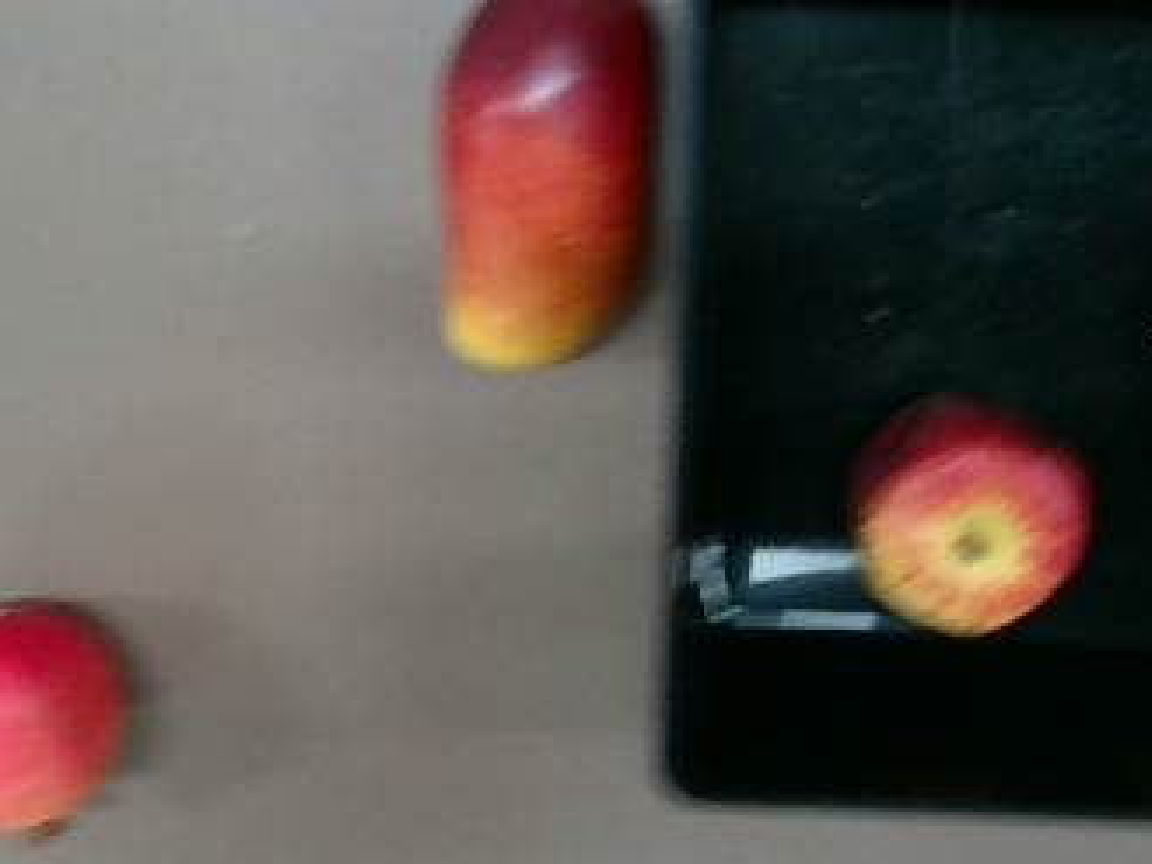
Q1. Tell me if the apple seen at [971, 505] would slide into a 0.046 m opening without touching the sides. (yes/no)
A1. No

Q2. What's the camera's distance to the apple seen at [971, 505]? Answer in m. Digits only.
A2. 0.397

